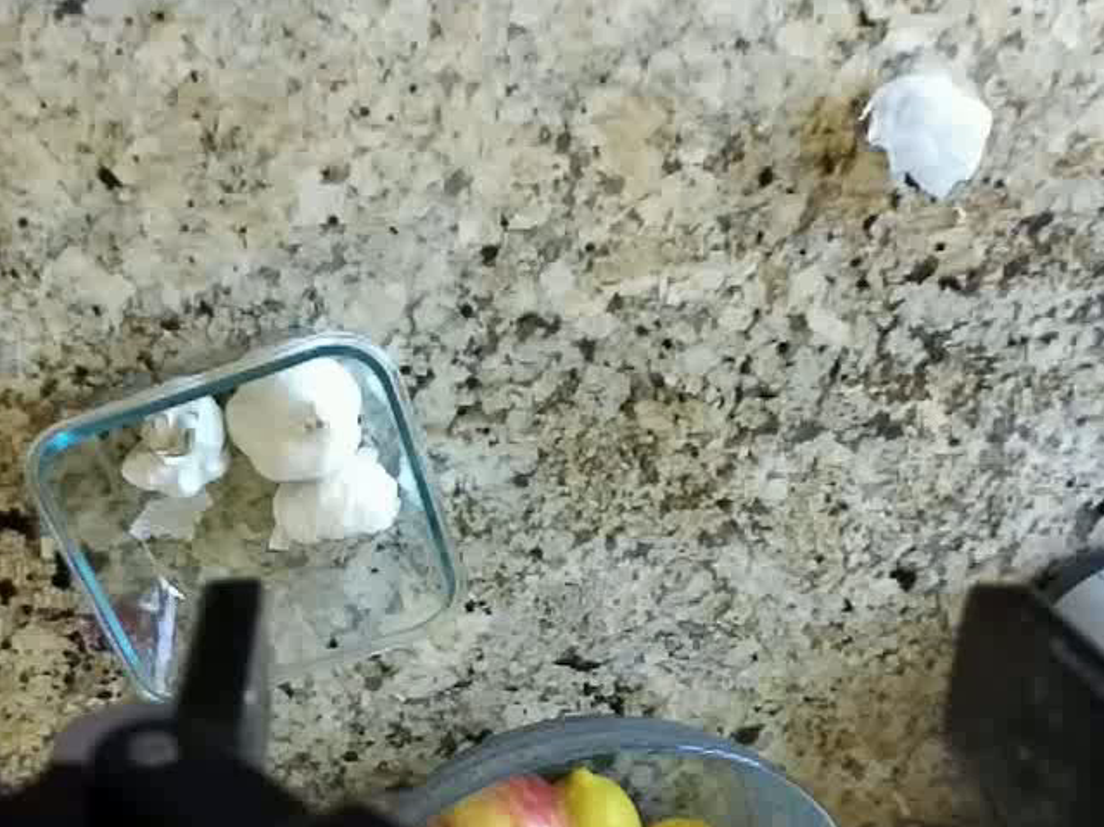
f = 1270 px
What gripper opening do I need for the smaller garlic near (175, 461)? around 5.1 centimetres
